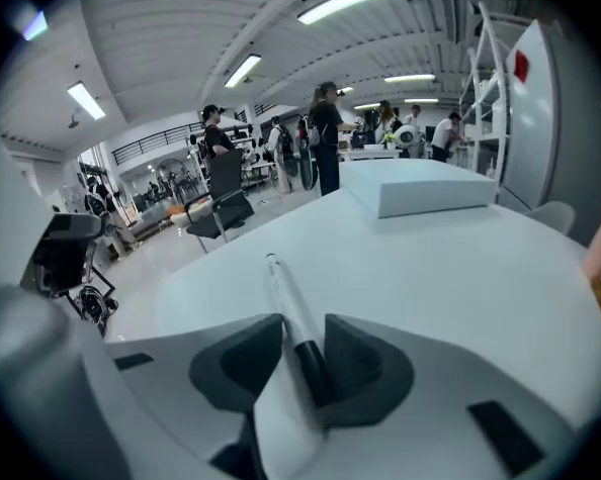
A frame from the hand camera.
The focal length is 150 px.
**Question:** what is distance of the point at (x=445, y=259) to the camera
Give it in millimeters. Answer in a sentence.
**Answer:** Its depth is about 137 mm.

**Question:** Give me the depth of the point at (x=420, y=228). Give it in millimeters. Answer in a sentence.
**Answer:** That's 192 mm.

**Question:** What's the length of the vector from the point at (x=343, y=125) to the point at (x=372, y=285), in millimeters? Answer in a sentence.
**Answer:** It's about 1872 mm.

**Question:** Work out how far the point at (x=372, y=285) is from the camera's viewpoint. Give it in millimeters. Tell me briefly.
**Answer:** Close to 134 mm.

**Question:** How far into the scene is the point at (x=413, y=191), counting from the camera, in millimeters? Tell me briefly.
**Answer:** Somewhere near 203 mm.

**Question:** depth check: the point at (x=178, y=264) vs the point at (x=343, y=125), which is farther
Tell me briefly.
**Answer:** The point at (x=178, y=264), I'd say.

